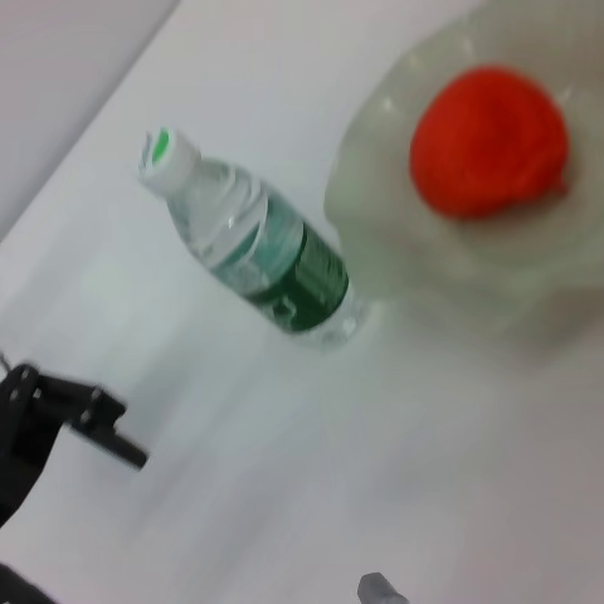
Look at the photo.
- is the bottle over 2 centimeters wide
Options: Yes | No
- Yes
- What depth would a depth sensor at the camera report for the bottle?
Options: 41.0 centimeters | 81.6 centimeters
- 41.0 centimeters
